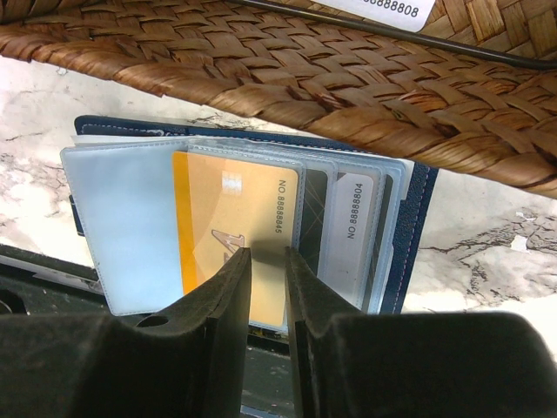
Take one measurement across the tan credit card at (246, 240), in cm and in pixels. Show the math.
Real size ≈ 5.2 cm
Opposite edges: (178, 233), (288, 245)
Size in pixels = √((288 − 178)² + (245 − 233)²) = 111 px
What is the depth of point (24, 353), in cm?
3.2
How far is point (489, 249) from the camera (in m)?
0.14
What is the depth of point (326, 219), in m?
0.14
